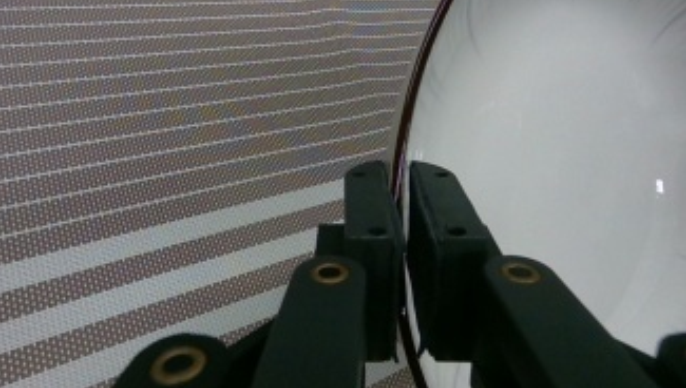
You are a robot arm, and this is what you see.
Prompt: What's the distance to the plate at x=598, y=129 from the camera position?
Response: Close to 0.166m.

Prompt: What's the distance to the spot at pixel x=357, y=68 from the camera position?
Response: Close to 0.310m.

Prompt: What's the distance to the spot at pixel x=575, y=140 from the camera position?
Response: Close to 0.163m.

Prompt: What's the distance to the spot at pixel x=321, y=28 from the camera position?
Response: Close to 0.317m.

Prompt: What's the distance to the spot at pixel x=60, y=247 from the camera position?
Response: Close to 0.200m.

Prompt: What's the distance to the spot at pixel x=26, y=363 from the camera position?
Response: Close to 0.178m.

